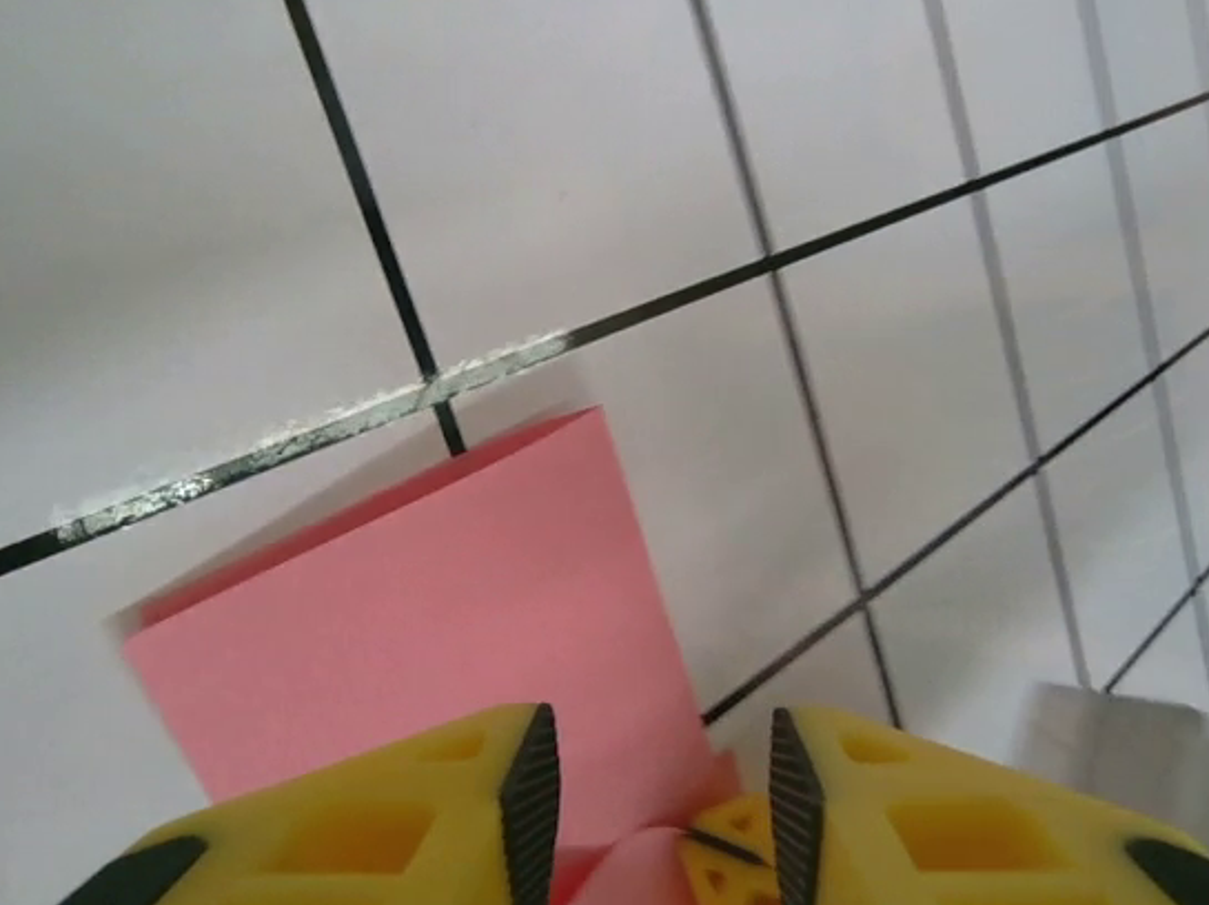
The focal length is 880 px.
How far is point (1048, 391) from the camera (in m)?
0.313
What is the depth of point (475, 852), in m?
0.062
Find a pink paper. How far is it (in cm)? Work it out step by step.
Position in the image: (486, 584)
Endpoints: (189, 758), (662, 605)
Span in pixels = sqrt((662 - 189)^2 + (758 - 605)^2) = 497 px
Real span: about 10.1 cm
Distance = focal length * real span / span in pixels = 880 * 10.1 / 497 = 17.9 cm
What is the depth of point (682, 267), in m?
0.214
